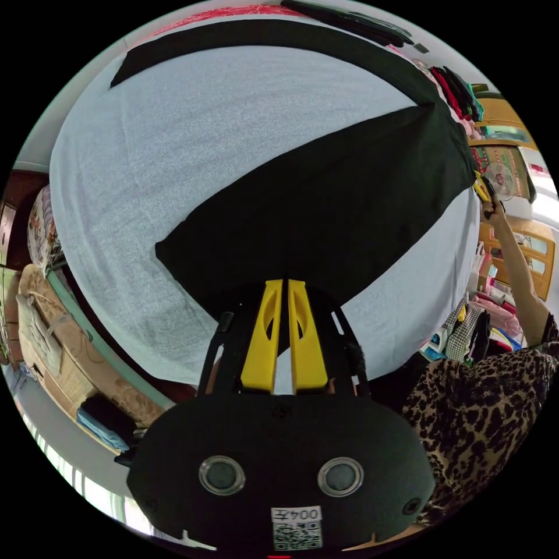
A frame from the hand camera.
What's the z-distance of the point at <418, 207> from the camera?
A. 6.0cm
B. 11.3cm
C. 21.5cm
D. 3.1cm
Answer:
C
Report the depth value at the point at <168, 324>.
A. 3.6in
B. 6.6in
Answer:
B
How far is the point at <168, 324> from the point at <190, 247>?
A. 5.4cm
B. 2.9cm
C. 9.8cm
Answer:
C
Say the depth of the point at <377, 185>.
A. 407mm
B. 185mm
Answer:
B
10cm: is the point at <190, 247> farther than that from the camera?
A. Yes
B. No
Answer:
A
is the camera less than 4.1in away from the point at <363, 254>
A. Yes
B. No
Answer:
B
